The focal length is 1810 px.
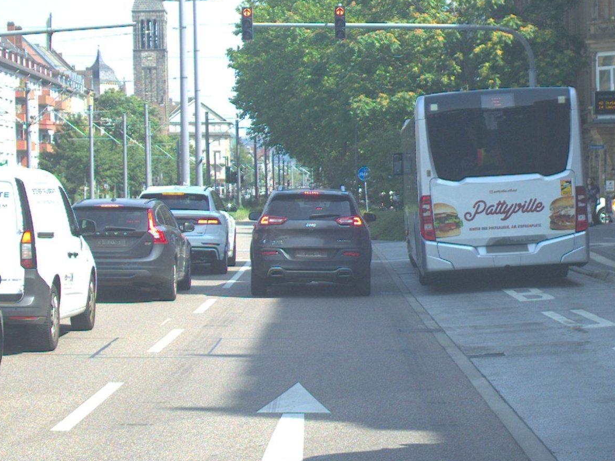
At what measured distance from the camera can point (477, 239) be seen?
26.9 meters

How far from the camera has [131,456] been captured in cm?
1062

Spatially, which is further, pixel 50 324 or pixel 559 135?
pixel 559 135

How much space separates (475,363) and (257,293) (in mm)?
11796

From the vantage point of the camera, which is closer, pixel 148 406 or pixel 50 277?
pixel 148 406

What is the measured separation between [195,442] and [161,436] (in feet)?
1.44

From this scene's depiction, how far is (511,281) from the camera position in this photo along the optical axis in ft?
96.9

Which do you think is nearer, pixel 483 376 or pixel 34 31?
pixel 483 376

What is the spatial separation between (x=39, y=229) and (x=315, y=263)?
9991 mm

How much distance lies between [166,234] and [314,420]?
13308mm

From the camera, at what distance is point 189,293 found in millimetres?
26075

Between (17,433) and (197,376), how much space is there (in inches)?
149

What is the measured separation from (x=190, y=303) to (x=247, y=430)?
1367cm

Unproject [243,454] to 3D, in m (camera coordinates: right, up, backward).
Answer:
(-0.38, -1.31, -10.62)

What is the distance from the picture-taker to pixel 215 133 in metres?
75.5

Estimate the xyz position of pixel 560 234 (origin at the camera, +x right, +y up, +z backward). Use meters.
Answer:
(3.77, -0.06, -26.86)

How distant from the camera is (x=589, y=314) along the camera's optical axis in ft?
70.8

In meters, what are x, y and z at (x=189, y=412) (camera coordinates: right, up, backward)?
(-0.83, -1.27, -12.75)

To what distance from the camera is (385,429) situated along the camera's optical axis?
1185cm

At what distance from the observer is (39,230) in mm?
17071

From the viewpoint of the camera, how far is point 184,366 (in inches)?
641

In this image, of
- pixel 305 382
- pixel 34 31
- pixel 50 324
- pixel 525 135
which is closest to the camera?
pixel 305 382

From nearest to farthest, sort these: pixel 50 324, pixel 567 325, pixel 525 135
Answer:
pixel 50 324 < pixel 567 325 < pixel 525 135
